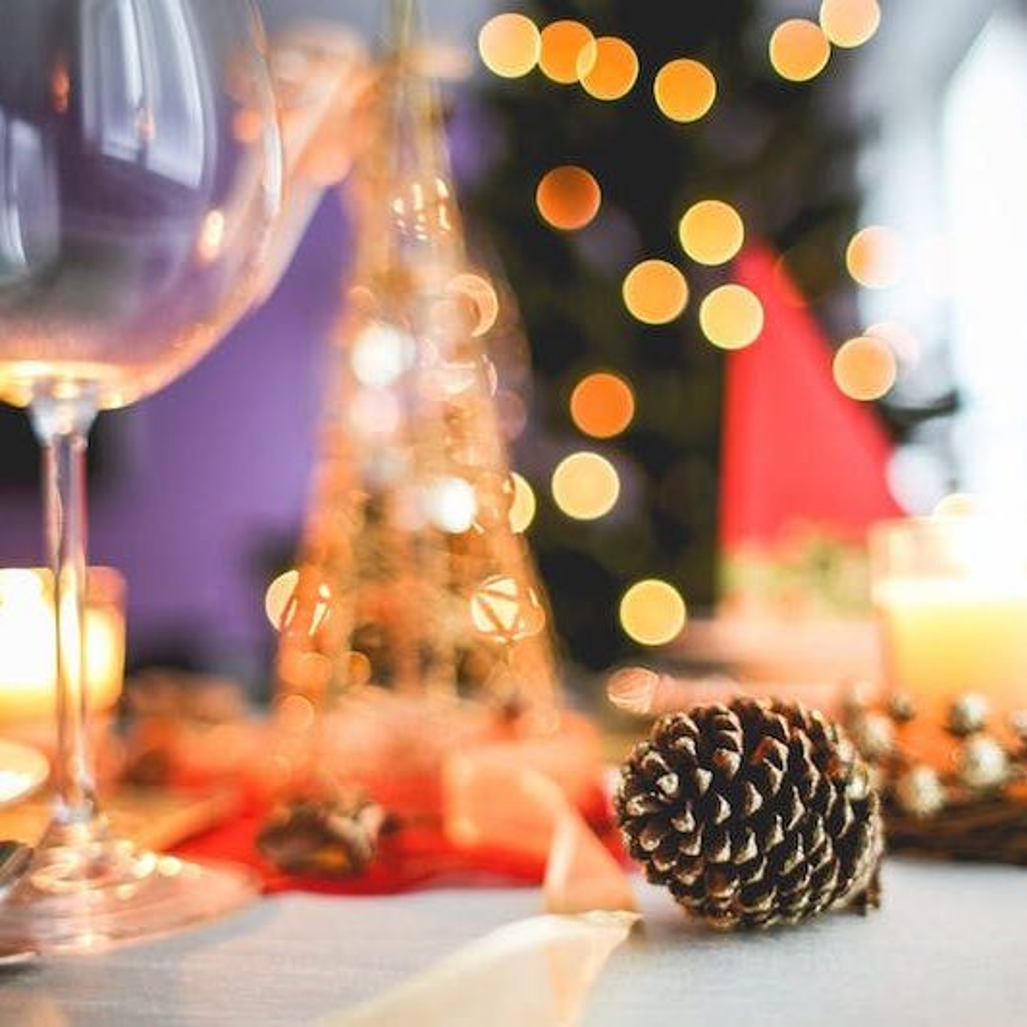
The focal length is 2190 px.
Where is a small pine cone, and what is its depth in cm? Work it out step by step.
Location: (752, 814)
Endpoints: (621, 775), (881, 852)
Size in pixels = sqrt((881 - 621)**2 + (852 - 775)**2) = 271 px
Physical size ~ 5.4 cm
Depth = focal length * physical size / size in pixels = 2190 * 5.4 / 271 = 43.6 cm
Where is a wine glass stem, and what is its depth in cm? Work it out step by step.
Location: (70, 594)
Endpoints: (62, 401), (78, 825)
Size in pixels = sqrt((78 - 62)**2 + (825 - 401)**2) = 424 px
Physical size ~ 9.0 cm
Depth = focal length * physical size / size in pixels = 2190 * 9.0 / 424 = 46.5 cm
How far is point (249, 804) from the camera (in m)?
0.59
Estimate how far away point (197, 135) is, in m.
0.45
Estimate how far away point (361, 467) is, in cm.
58.9
